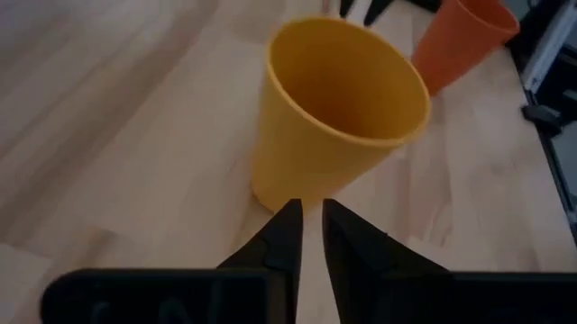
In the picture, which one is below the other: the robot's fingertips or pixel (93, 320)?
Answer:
Pixel (93, 320)
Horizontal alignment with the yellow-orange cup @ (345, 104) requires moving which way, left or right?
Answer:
Right
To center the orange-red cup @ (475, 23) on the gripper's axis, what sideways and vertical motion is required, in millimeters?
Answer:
Right by 171 mm / up by 89 mm
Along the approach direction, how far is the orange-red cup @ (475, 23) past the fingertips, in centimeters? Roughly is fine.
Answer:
About 22 cm
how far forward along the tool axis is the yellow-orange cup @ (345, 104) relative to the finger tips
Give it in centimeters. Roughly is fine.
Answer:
About 10 cm
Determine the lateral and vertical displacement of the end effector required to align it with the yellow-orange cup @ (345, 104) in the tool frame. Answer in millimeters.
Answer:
Right by 26 mm / up by 27 mm
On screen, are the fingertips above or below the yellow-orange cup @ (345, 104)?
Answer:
Below
